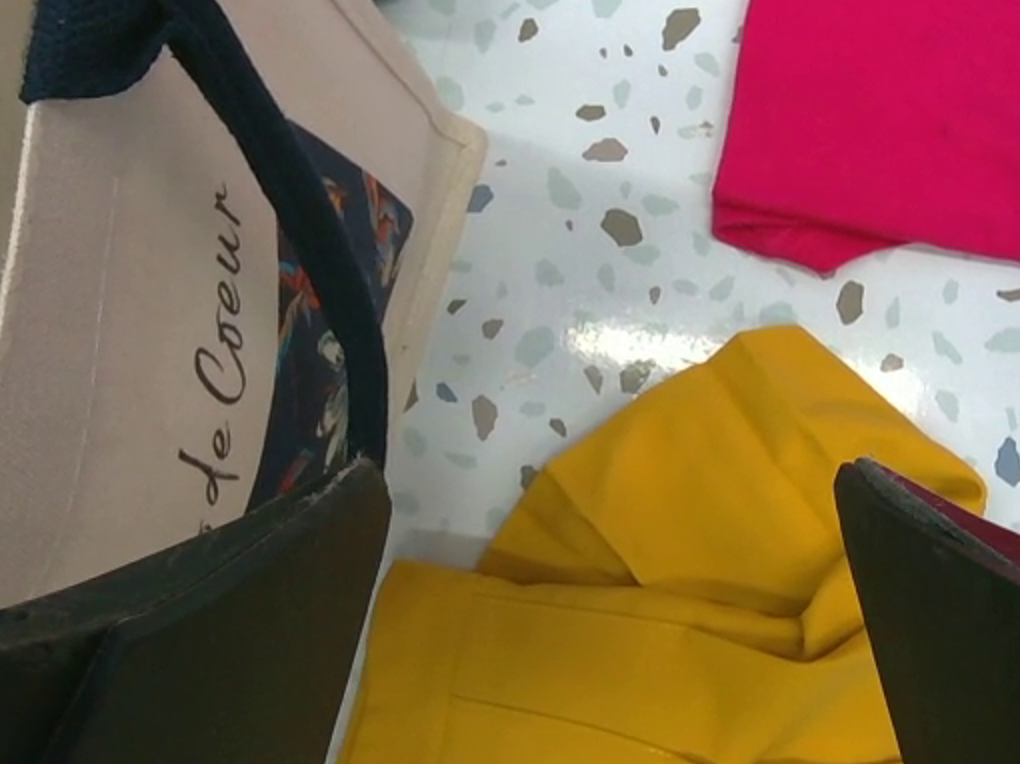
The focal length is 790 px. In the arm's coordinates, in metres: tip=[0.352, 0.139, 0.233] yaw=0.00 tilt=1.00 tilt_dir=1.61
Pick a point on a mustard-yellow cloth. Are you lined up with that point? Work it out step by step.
Mustard-yellow cloth: pixel (761, 553)
Going straight down, the gripper lands at: (636, 478)
Gap right in the image ≈ 0.052 m
Gap up in the image ≈ -0.031 m
Image right, in the arm's axes = (cos(yaw), sin(yaw)) = (cos(0.00), sin(0.00)) = (1.000, 0.000)
Image up, in the arm's axes = (-sin(yaw), cos(yaw)) = (0.000, 1.000)
Move = gap right * image right + gap up * image up = 0.052 * (1.000, 0.000) + (-0.031) * (0.000, 1.000) = (0.052, -0.031) m
New position = tip + move = (0.352, 0.139) + (0.052, -0.031) = (0.404, 0.108) m
Length of the move = sqrt(0.052^2 + (-0.031)^2) = 0.061 m
Lined up (within 0.02 m)? 0.061 >= 0.02, so no
